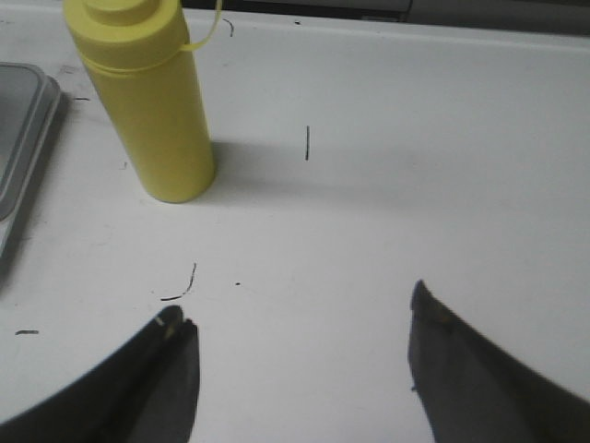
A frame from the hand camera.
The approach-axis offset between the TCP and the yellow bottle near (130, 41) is 14.7 centimetres.
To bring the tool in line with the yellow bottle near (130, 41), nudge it left.
